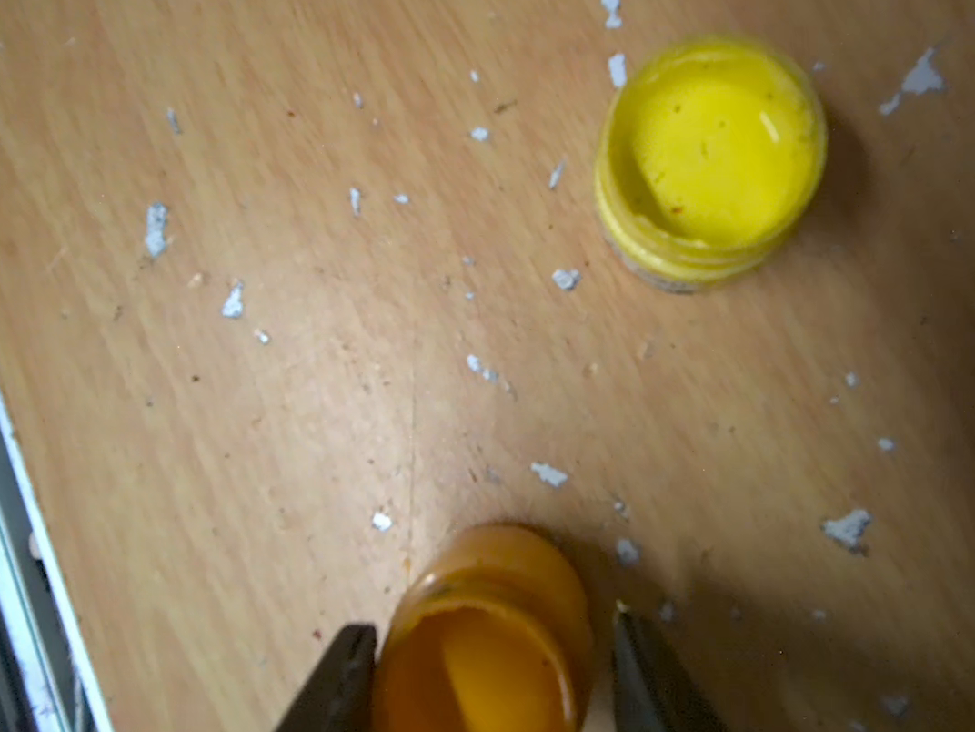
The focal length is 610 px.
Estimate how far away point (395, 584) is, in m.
0.12
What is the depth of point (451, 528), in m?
0.12
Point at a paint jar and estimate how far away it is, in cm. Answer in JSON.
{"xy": [483, 665], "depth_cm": 9.2}
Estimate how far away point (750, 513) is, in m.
0.11
